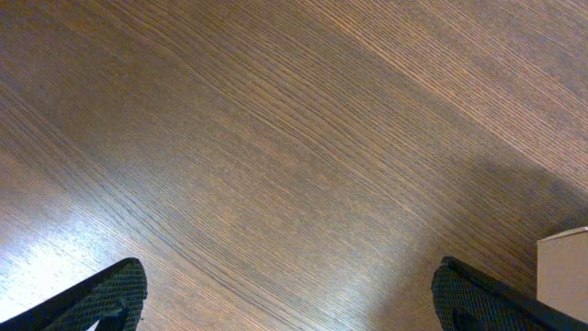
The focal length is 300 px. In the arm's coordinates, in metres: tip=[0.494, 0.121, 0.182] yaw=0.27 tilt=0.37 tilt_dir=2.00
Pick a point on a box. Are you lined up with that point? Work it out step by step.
Box: at (562, 249)
Going straight down, the gripper lands at: (306, 182)
Error right in the image ≈ 0.211 m
Error up in the image ≈ -0.045 m
Image right, in the arm's axes = (cos(yaw), sin(yaw)) = (cos(0.27), sin(0.27)) = (0.964, 0.267)
Image up, in the arm's axes = (-sin(yaw), cos(yaw)) = (-0.267, 0.964)
Move = error right * image right + error up * image up = 0.211 * (0.964, 0.267) + (-0.045) * (-0.267, 0.964) = (0.215, 0.013) m
New position = tip + move = (0.494, 0.121) + (0.215, 0.013) = (0.709, 0.134) m
Distance to move = sqrt(0.215^2 + 0.013^2) = 0.215 m
Lined up (within 0.02 m)? 0.215 >= 0.02, so no
